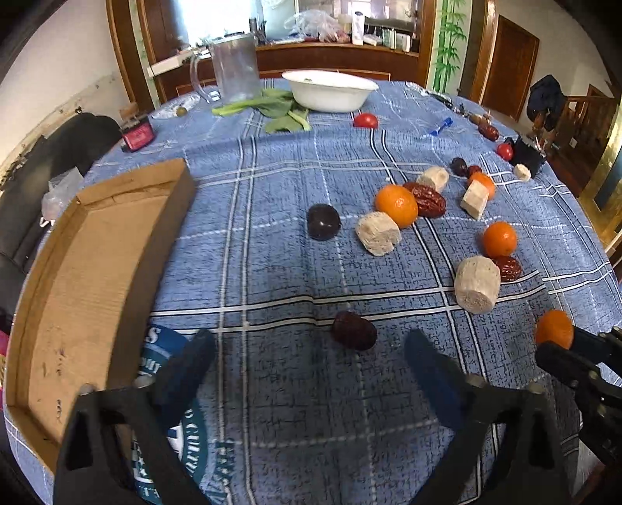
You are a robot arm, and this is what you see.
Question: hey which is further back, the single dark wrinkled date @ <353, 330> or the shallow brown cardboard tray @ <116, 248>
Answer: It would be the shallow brown cardboard tray.

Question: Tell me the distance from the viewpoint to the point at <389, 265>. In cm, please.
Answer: Looks like 16.4 centimeters.

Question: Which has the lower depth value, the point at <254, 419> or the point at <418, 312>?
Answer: Closer: the point at <254, 419>

